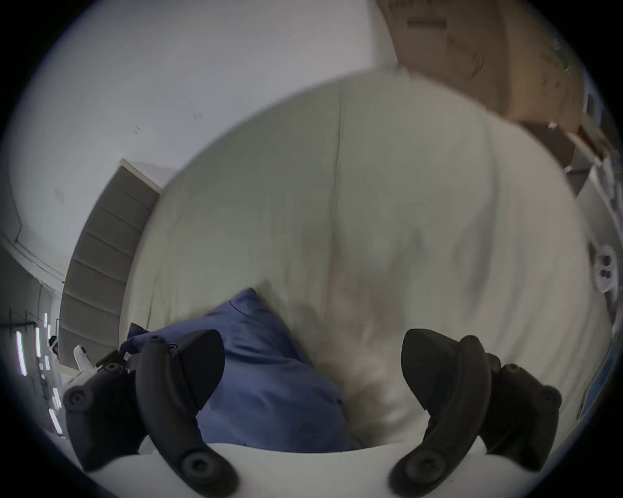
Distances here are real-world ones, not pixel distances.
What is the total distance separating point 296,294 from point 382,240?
110 mm

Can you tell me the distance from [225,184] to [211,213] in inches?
3.27

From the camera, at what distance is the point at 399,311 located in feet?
0.49

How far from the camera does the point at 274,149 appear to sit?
37.0 centimetres

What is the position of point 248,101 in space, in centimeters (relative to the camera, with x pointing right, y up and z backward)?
(-28.2, 65.8, -61.5)

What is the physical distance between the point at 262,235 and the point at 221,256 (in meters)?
0.09

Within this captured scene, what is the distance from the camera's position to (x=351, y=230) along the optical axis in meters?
0.20

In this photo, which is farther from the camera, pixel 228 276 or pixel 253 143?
pixel 253 143

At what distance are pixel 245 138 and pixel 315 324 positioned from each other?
0.59m

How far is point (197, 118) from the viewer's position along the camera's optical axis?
625 mm

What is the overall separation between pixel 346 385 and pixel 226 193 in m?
0.41

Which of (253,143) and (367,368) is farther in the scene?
(253,143)

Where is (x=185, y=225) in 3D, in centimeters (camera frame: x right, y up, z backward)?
(-32.6, 6.1, -40.4)

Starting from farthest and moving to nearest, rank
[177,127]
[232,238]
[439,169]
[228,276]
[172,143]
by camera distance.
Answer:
[172,143]
[177,127]
[232,238]
[228,276]
[439,169]

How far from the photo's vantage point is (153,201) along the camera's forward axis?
0.86 metres

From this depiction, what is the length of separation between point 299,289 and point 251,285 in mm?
71

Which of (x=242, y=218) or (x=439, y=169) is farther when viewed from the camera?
(x=242, y=218)

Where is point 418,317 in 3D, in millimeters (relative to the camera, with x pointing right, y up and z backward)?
(96, -61, -139)

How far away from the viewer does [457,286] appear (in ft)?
0.44

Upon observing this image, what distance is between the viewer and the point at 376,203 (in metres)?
0.21

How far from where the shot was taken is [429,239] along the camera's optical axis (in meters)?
0.16

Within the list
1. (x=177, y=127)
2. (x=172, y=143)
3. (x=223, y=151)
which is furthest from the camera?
(x=172, y=143)

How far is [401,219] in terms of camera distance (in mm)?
186
